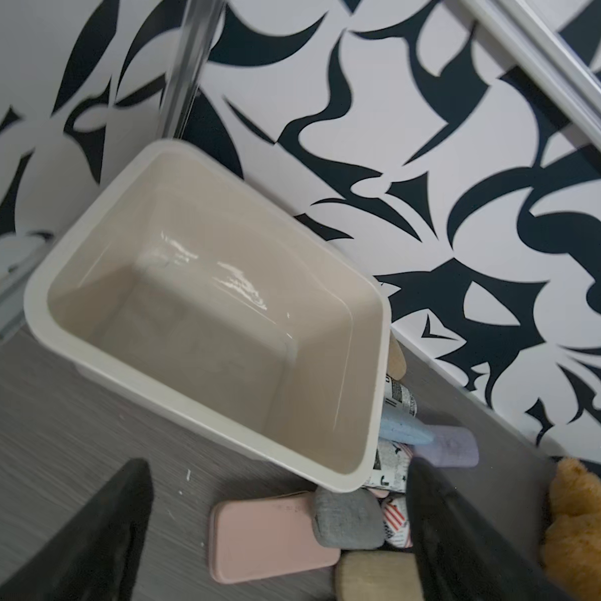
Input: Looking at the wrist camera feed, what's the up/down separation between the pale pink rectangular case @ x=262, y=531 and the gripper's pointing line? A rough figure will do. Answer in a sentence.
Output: In the end effector frame, the vertical misalignment between the approach axis and the pale pink rectangular case @ x=262, y=531 is 30 cm down.
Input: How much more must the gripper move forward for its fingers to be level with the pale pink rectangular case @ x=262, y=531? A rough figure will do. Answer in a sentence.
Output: For the fingertips to be even with the pale pink rectangular case @ x=262, y=531, the arm must advance 16 cm.
